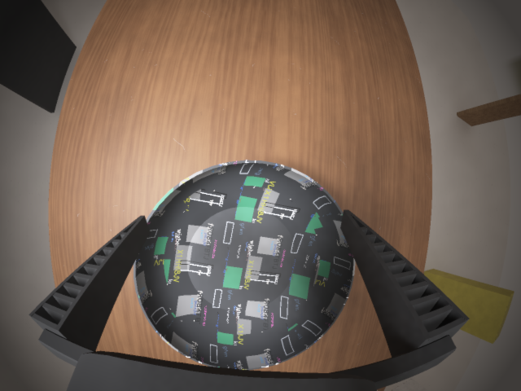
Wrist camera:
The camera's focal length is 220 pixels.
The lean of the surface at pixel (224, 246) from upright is 90°.
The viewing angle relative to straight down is 13°.
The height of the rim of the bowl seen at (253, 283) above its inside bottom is 56 mm.
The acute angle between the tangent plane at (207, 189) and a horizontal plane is 51°.
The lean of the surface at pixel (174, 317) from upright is 31°.
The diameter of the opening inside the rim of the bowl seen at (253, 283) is 186 mm.
